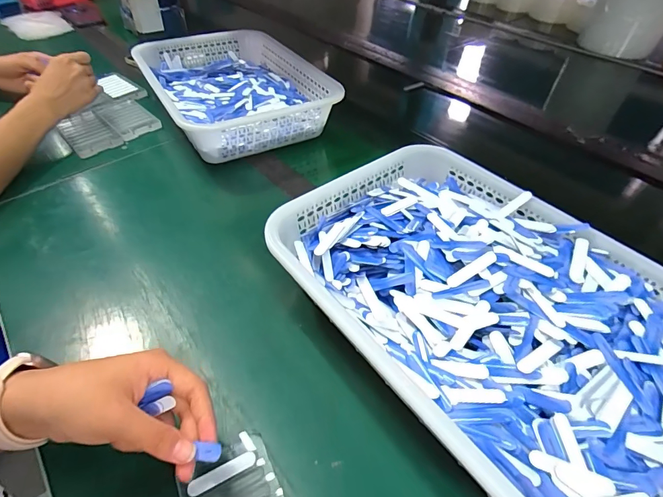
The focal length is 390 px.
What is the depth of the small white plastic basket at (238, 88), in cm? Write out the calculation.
Endpoints: (150, 88), (344, 88)
Actual size ≈ 34.8 cm
Apparent size = 344 - 150 = 194 px
Distance = focal length × actual size / apparent size = 390 × 34.8 / 194 = 70.0 cm
